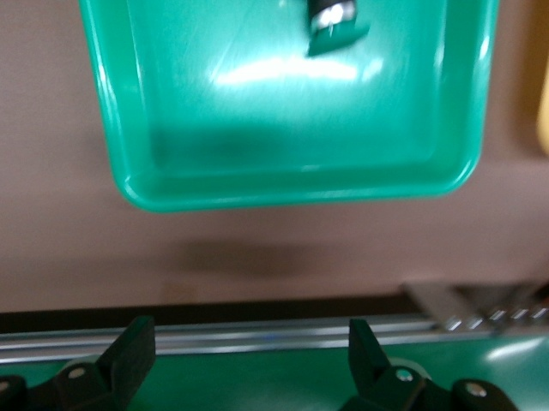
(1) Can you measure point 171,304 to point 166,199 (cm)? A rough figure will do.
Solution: roughly 10 cm
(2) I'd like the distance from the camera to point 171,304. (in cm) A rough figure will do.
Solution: roughly 28 cm
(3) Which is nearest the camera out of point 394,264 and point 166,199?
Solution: point 166,199
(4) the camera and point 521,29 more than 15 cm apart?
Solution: yes
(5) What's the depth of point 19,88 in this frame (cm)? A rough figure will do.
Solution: roughly 23 cm
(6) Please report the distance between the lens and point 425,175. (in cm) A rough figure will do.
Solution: roughly 24 cm
